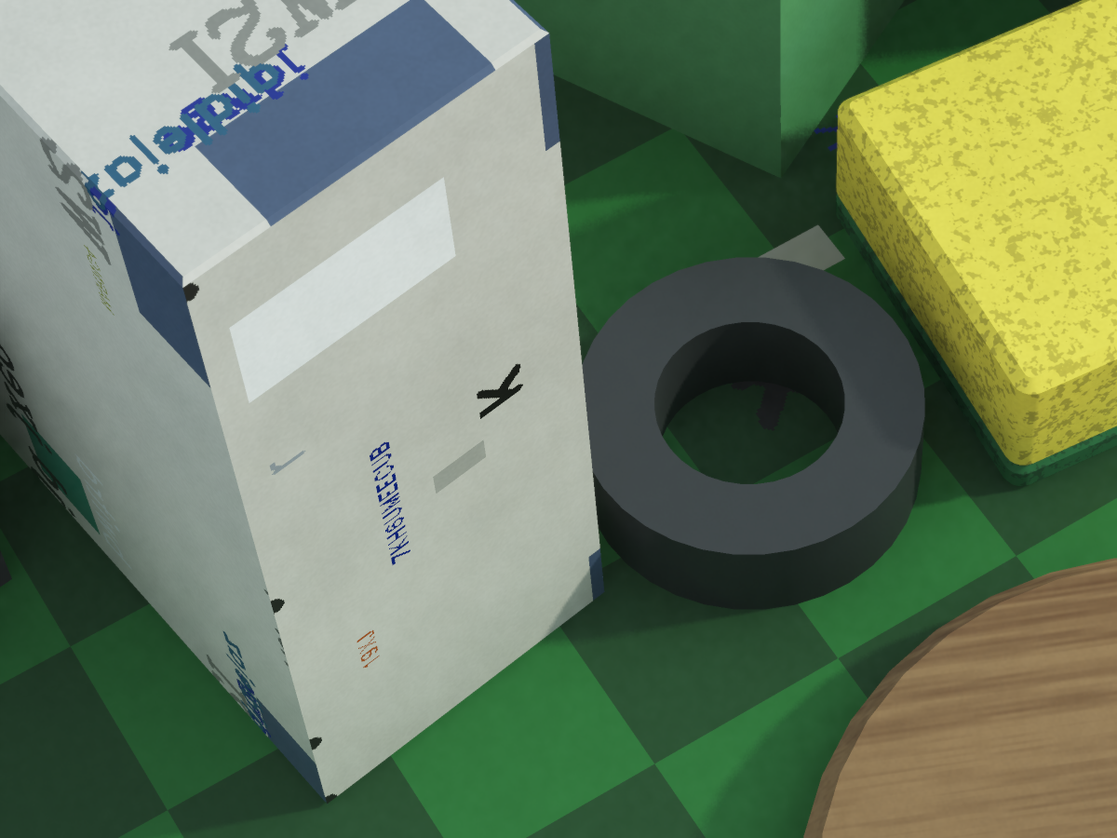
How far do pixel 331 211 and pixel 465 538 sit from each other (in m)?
0.100

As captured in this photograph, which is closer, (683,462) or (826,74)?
(683,462)

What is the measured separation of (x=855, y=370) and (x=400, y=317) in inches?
5.00

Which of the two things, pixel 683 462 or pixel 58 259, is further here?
pixel 683 462

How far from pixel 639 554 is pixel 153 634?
83 millimetres

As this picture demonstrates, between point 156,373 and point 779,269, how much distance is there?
0.150m

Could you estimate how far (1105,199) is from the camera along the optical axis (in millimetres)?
558

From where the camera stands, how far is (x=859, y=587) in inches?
22.00

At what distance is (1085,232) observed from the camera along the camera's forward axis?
1.819ft

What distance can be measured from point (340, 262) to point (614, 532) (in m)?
0.136

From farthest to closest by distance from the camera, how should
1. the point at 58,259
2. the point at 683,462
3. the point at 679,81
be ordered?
the point at 679,81
the point at 683,462
the point at 58,259

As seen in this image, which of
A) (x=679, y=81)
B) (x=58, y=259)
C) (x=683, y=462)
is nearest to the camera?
(x=58, y=259)

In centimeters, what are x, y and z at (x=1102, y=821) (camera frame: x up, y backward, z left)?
(-6.3, -51.9, -8.5)

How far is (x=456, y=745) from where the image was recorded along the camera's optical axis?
1.798 feet

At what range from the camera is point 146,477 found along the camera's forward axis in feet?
1.648

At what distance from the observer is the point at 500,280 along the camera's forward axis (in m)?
0.466

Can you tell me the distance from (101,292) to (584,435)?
9.4 centimetres

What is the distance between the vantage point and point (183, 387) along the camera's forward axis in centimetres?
44.6

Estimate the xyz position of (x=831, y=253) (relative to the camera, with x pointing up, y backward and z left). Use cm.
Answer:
(3.0, -59.4, -4.9)

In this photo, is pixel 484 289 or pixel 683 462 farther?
pixel 683 462

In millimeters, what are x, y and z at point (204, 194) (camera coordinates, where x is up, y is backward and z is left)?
(28, -420, 45)

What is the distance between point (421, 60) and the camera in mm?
429

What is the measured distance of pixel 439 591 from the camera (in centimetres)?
51.8
